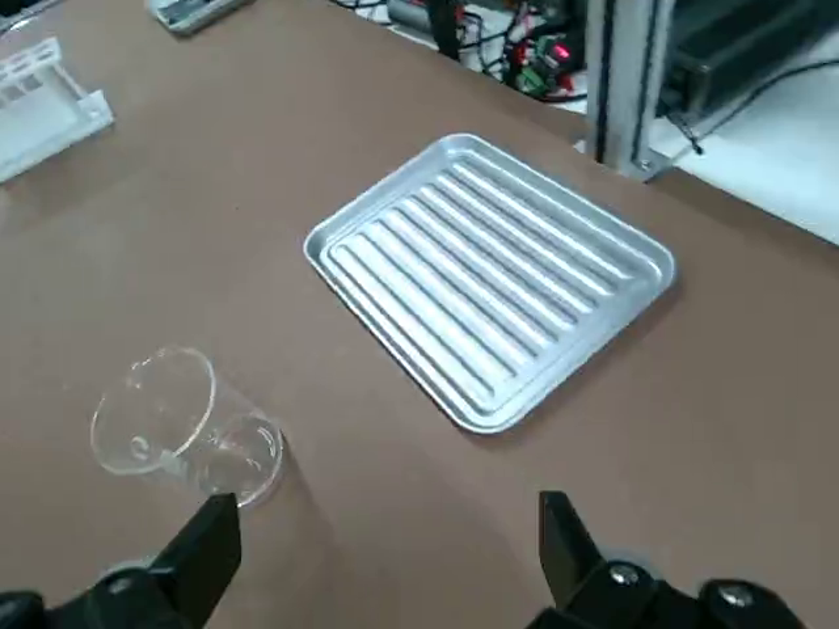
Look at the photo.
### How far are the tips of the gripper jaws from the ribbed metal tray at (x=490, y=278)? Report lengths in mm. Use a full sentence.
The gap between the jaw tips and the ribbed metal tray at (x=490, y=278) is about 271 mm.

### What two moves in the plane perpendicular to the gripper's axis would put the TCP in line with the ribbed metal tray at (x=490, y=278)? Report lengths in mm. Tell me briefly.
Move the gripper 63 mm right and 56 mm up.

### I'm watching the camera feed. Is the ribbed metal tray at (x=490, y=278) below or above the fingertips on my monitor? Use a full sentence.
The ribbed metal tray at (x=490, y=278) appears above the fingertips in the camera image.

